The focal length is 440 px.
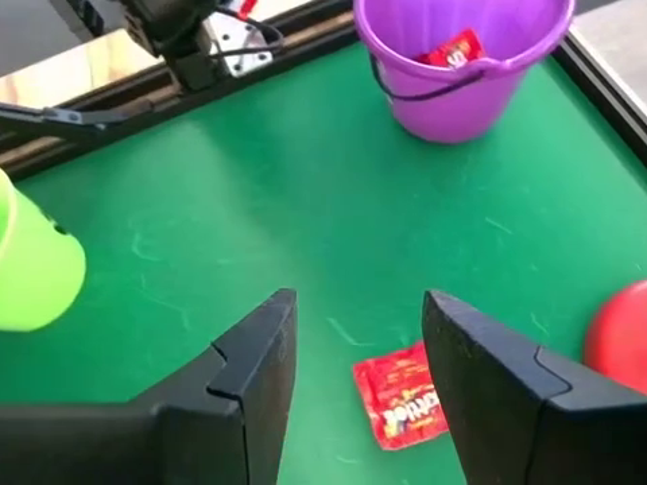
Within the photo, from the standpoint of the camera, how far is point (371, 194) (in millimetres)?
435

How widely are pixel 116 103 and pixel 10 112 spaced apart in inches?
4.50

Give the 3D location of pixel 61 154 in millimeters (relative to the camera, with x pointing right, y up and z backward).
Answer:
(-302, 102, -506)

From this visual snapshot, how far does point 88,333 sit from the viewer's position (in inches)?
16.75

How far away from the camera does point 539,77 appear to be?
45.6 centimetres

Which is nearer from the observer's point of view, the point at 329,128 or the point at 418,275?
the point at 418,275

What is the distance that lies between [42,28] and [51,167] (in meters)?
1.81

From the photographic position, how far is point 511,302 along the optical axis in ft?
1.22

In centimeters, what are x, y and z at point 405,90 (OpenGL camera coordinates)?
(6.6, 12.3, -35.4)

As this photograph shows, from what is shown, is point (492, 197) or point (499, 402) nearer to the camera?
point (499, 402)

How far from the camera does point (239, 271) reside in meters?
0.43

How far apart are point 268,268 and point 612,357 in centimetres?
29.2

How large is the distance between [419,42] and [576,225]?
237mm

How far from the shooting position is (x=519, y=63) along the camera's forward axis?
304 millimetres

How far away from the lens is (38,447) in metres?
0.04

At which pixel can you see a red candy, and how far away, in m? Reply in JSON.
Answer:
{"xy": [402, 396], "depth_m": 0.348}

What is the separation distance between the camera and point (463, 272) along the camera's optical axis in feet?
1.28

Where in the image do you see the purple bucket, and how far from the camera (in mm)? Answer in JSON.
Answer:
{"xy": [450, 113], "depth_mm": 372}

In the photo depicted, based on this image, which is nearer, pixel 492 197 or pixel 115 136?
pixel 492 197
